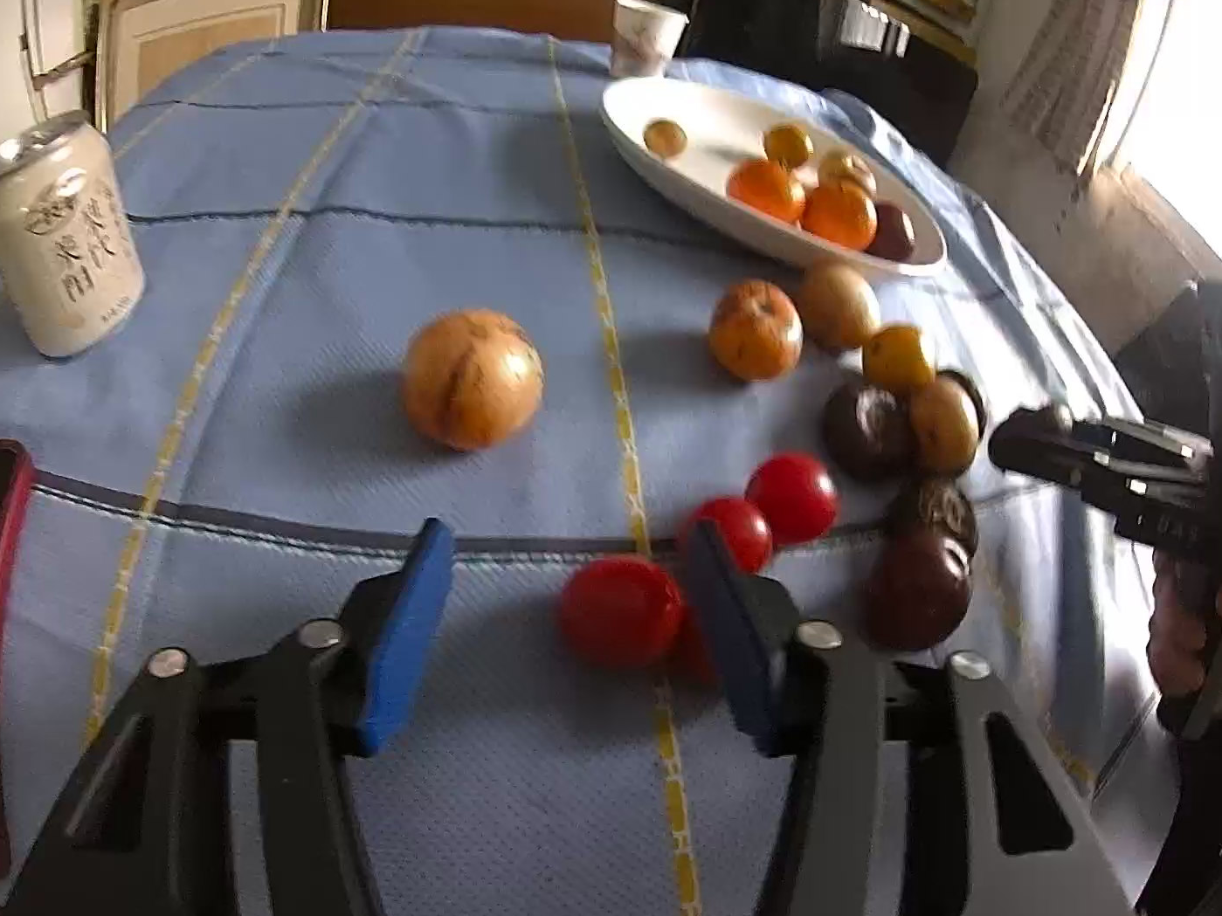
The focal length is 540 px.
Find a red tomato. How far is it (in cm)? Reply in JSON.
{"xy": [620, 610], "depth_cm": 11.8}
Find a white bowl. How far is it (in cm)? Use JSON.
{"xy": [760, 226], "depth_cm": 24.0}
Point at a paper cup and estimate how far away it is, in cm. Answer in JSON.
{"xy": [646, 34], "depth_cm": 42.6}
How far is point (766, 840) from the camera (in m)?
0.099
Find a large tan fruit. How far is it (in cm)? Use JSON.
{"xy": [472, 379], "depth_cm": 15.1}
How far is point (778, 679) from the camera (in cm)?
6.6
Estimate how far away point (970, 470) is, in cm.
20.8
